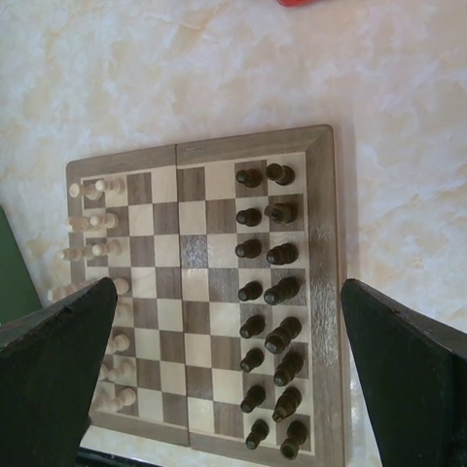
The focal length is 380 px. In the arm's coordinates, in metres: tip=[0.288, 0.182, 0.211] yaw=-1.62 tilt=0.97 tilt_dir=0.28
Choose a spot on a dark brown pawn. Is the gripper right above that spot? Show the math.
Dark brown pawn: at (256, 394)
Spot straight below the gripper: (322, 266)
Offset right in the image ≈ -0.056 m
Offset up in the image ≈ -0.111 m
Image right, in the arm's axes = (cos(yaw), sin(yaw)) = (cos(-1.62), sin(-1.62)) = (-0.049, -0.999)
Image up, in the arm's axes = (-sin(yaw), cos(yaw)) = (0.999, -0.049)
Move = offset right · image right + offset up · image up = -0.056 · (-0.049, -0.999) + (-0.111) · (0.999, -0.049) = (-0.108, 0.061) m
Goal = tip + move = (0.288, 0.182) + (-0.108, 0.061) = (0.180, 0.243) m
Distance to move = √((-0.108)² + 0.061²) = 0.124 m
Lined up (within 0.02 m)? 0.124 ≥ 0.02, so no
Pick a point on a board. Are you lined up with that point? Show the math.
Board: at (178, 233)
Spot straight below the gripper: (322, 266)
Offset right in the image ≈ -0.134 m
Offset up in the image ≈ 0.027 m
Image right, in the arm's axes = (cos(yaw), sin(yaw)) = (cos(-1.62), sin(-1.62)) = (-0.049, -0.999)
Image up, in the arm's axes = (-sin(yaw), cos(yaw)) = (0.999, -0.049)
Move = offset right · image right + offset up · image up = -0.134 · (-0.049, -0.999) + 0.027 · (0.999, -0.049) = (0.034, 0.133) m
Goal = tip + move = (0.288, 0.182) + (0.034, 0.133) = (0.322, 0.315) m
Distance to move = √(0.034² + 0.133²) = 0.137 m
Lined up (within 0.02 m)? 0.137 ≥ 0.02, so no
